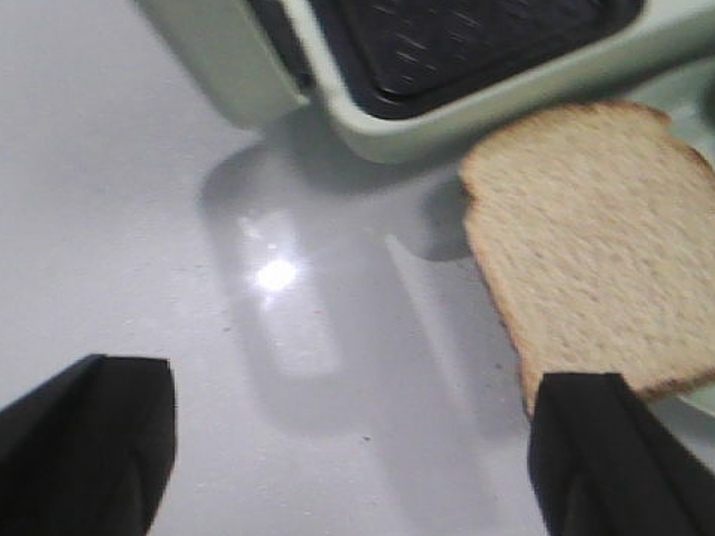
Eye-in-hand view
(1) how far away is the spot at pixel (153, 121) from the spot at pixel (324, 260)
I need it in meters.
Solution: That's roughly 0.144 meters.
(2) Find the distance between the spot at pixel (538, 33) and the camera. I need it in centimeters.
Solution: Estimated at 32.5 centimeters.
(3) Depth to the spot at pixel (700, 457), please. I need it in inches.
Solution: I'd estimate 11.4 inches.
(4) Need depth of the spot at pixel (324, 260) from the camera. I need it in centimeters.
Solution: I'd say 35.5 centimeters.
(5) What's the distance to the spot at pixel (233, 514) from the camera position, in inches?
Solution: It's roughly 12.1 inches from the lens.
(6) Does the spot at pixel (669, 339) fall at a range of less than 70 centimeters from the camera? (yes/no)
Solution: Yes
